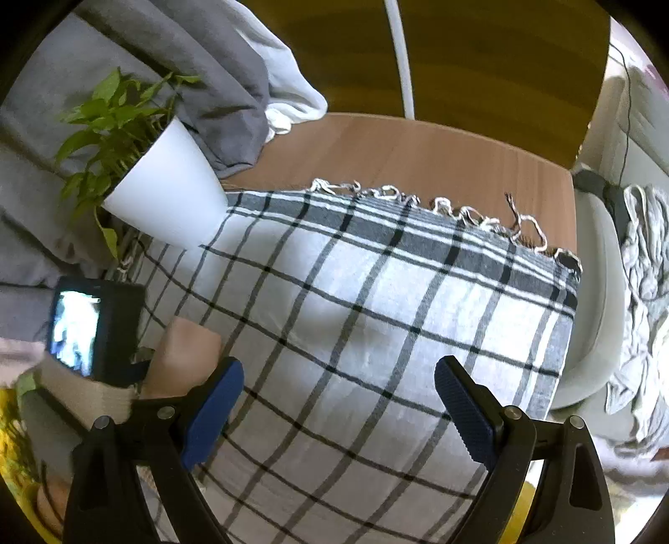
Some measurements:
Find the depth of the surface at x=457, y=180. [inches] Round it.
Depth: 10 in.
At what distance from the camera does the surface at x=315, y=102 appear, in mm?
The camera is 342 mm from the surface at x=315, y=102.
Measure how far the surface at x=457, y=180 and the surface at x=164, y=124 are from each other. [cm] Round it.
Approximately 34 cm.
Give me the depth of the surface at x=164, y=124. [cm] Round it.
20 cm from the camera.
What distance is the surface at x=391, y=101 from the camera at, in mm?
It's roughly 296 mm from the lens.
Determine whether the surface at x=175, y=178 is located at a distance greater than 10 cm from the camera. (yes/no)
Yes.
